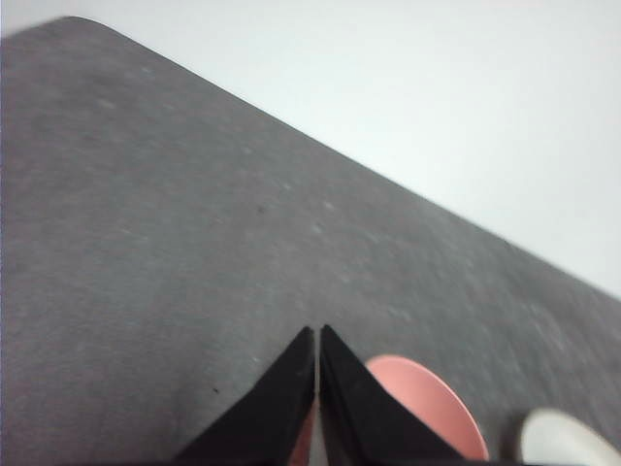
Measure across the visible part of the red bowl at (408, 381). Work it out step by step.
Physical size ≈ 10.6 cm
Edge pixels: (378, 356), (486, 445)
Size in the image = √((486 − 378)² + (445 − 356)²) = 140 px
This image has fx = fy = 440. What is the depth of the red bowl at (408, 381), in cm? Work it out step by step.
Depth = focal length × physical size / size in the image = 440 × 10.6 / 140 = 33.3 cm
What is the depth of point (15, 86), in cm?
45.1
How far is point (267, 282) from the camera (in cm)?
43.6
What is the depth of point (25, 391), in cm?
25.9
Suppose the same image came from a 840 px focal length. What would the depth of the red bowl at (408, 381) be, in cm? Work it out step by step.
Depth = focal length × physical size / size in the image = 840 × 10.6 / 140 = 63.6 cm
